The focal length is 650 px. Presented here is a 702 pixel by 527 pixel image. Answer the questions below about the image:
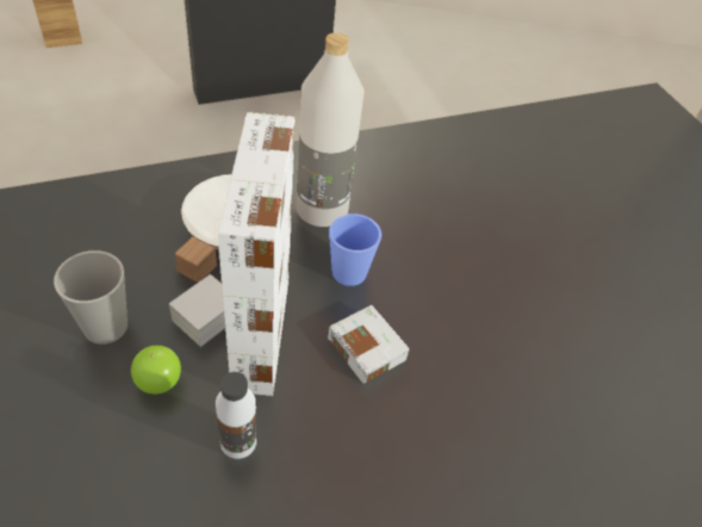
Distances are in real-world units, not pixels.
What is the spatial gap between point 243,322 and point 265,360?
0.264ft

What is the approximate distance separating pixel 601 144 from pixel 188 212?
79.1cm

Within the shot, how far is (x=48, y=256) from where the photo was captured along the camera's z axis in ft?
3.186

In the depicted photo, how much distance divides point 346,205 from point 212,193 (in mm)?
220

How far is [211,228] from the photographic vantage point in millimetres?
1037

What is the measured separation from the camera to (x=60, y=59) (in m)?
2.494

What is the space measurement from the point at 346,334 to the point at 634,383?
40.7 centimetres

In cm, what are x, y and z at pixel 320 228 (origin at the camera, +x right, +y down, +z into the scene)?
(-5.1, -5.7, 106.6)

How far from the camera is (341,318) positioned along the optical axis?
3.124 ft

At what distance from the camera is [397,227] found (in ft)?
3.558

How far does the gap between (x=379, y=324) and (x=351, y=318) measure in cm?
4.1

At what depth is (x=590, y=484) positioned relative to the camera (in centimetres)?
82.7

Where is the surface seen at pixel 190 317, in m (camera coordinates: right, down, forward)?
(-0.219, 0.074, 0.877)

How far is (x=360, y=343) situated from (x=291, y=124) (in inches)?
12.46

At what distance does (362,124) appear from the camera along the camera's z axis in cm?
239.8

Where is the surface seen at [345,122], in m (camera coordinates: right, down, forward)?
(-0.009, -0.198, 0.916)

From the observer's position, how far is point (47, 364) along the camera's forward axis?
85.4 cm

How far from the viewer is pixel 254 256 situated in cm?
64.8
